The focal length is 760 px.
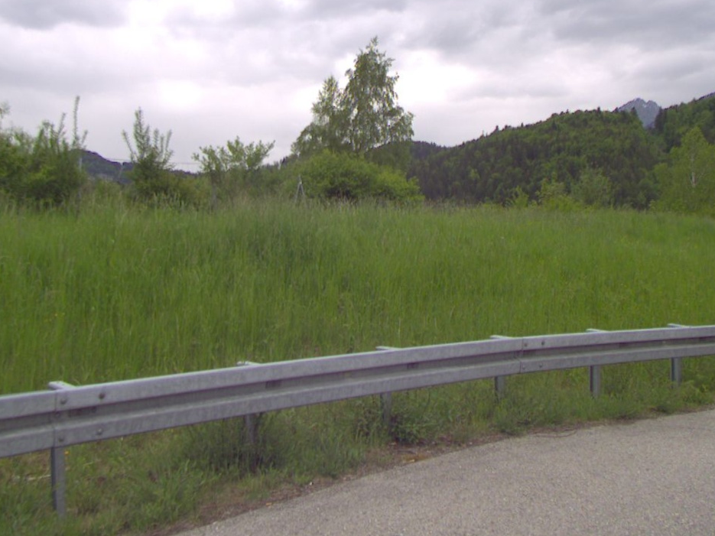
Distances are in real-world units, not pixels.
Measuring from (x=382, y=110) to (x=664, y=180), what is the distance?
29.2 metres

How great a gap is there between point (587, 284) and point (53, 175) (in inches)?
392

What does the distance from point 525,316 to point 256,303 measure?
3.71 meters

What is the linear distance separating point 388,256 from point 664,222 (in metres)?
24.2

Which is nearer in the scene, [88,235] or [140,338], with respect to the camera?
[140,338]

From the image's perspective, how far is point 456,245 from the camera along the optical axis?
11989 millimetres

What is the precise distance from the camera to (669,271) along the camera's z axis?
13.8 metres

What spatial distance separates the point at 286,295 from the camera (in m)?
8.98

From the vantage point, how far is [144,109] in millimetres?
16672

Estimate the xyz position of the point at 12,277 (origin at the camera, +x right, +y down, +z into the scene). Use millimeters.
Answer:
(-3312, 97, 7035)

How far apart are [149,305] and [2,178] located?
300 inches

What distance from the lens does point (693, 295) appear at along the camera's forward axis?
42.0 feet

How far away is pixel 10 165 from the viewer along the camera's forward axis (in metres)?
13.4

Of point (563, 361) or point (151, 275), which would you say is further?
point (151, 275)

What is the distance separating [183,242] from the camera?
9196 mm

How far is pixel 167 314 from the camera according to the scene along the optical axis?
7011 mm

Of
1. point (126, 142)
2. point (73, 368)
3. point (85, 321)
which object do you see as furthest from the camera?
point (126, 142)

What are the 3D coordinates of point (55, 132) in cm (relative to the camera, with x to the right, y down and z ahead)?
(-580, -250, 1407)

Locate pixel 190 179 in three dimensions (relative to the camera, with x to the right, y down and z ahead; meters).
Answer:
(-3.79, -1.93, 16.87)

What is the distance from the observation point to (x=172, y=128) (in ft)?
54.7

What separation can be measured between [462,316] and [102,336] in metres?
4.57

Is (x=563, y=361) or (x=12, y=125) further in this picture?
(x=12, y=125)

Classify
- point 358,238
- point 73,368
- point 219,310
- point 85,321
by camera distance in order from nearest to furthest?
point 73,368, point 85,321, point 219,310, point 358,238
